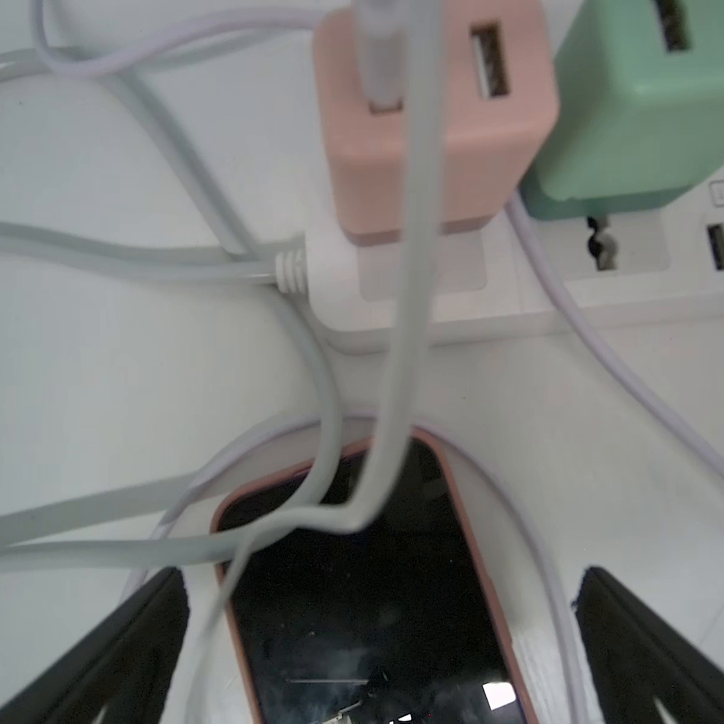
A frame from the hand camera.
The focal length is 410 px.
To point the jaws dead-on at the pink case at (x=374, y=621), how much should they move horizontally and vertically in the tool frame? left: 2 mm and down: 27 mm
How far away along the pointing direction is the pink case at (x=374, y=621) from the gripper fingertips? 10 mm
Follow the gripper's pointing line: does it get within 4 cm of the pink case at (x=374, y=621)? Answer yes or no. yes
